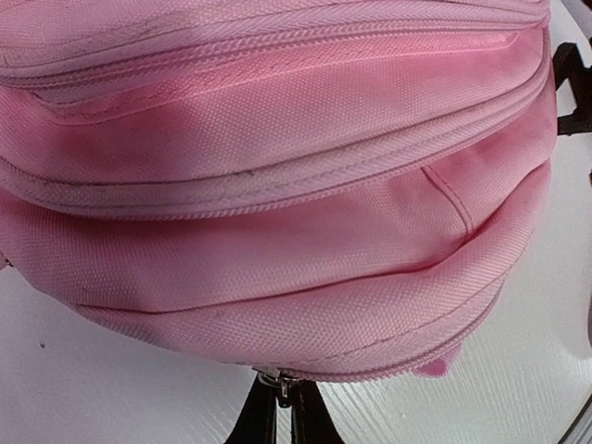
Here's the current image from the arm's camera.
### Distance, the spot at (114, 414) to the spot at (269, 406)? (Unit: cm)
12.3 centimeters

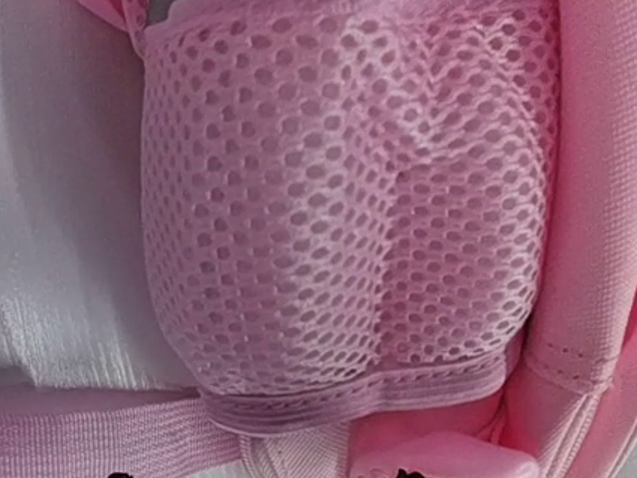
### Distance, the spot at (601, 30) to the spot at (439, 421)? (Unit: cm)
7.7 centimeters

